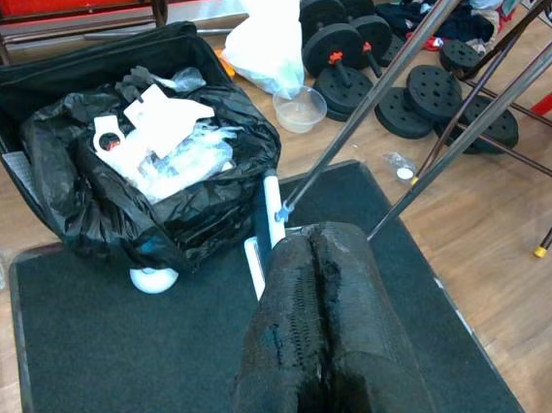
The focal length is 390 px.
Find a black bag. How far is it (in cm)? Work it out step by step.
Position in the image: (99, 214)
Edges: (17, 186), (271, 125)
Span in the image = √((271 − 17)² + (186 − 125)²) = 261 px
Real span ≈ 50.2 cm
Depth = focal length × real span / span in the image = 390 × 50.2 / 261 = 75.0 cm
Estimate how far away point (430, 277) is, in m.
1.04
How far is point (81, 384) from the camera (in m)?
0.73
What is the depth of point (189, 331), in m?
0.82
